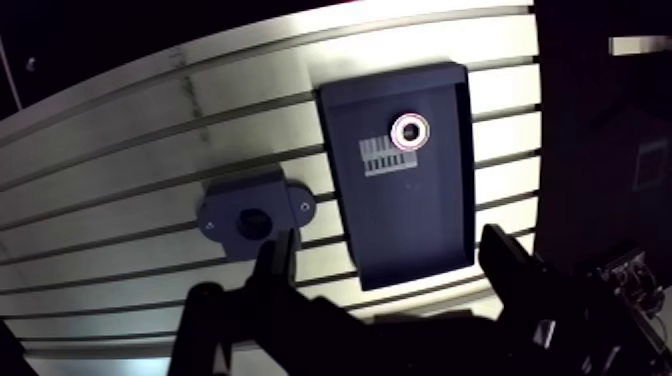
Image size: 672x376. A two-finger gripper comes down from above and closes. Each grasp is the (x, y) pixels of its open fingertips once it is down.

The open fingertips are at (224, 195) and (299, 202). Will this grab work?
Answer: No

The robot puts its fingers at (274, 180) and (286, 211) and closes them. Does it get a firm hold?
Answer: No

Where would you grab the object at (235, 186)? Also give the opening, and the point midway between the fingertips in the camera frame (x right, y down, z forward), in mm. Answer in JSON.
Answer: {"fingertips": [[250, 165], [273, 232]], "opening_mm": 74, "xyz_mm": [-56, 8, 362]}

